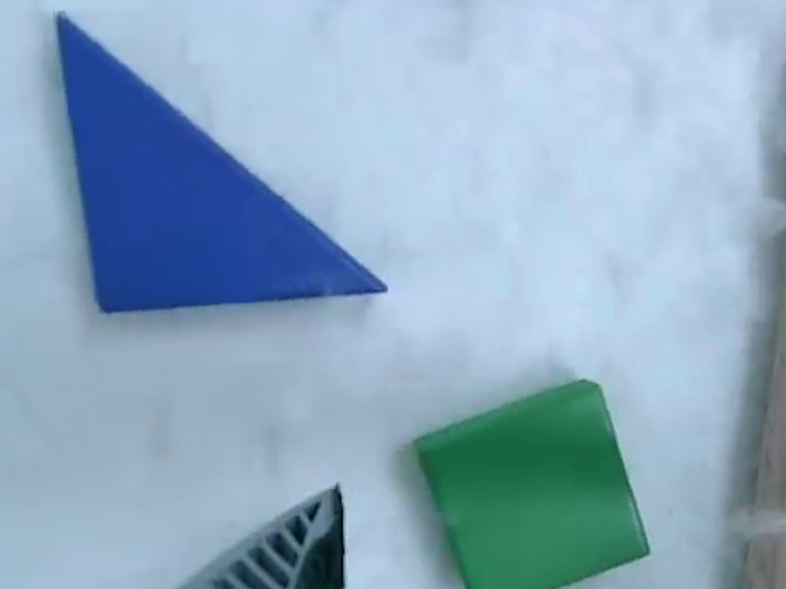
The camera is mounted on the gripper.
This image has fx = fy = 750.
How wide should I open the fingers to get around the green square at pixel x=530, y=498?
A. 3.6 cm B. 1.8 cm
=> A.
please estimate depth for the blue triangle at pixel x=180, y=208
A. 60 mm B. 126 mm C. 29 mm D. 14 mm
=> B.
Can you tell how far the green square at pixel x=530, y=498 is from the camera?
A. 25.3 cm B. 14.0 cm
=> B.
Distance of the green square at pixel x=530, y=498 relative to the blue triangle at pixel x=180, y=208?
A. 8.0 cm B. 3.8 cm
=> A.
